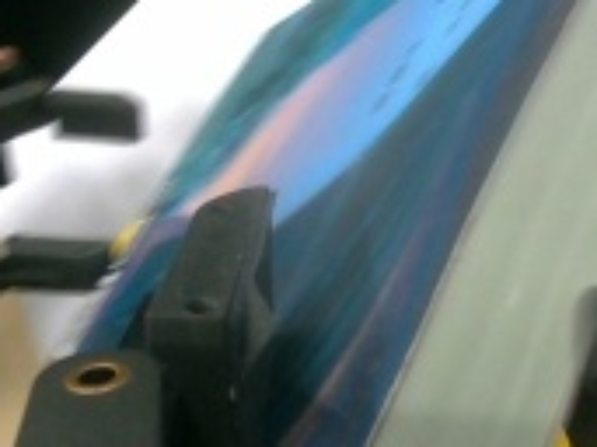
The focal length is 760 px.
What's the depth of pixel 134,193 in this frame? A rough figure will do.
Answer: 39 cm
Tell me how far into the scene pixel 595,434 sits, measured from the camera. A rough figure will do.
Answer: 8 cm
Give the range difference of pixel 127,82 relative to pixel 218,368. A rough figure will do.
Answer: 38 cm
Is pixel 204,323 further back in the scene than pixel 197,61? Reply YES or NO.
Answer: NO
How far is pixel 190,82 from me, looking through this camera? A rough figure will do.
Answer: 42 cm
